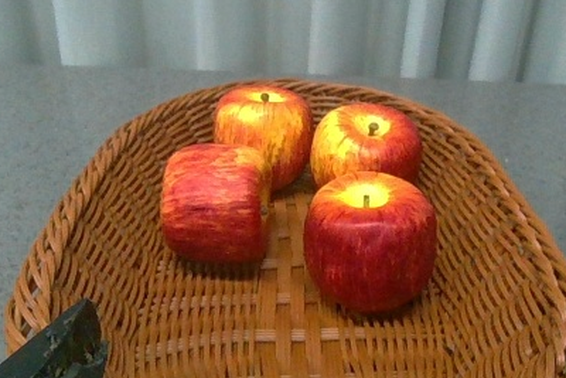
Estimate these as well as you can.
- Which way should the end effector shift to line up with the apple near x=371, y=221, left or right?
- I'm going with right.
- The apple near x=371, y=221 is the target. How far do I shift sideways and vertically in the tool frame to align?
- The gripper should go 36 mm to the right and 76 mm down.
